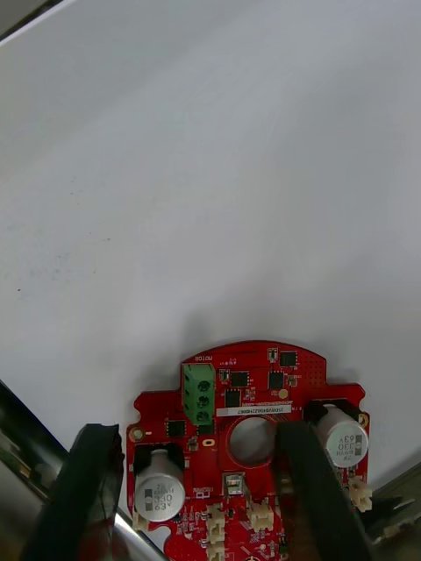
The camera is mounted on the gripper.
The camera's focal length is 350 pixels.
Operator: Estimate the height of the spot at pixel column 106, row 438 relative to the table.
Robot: 1 in
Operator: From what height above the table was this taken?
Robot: 4 in
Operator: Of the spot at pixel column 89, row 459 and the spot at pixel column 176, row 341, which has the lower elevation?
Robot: The spot at pixel column 176, row 341
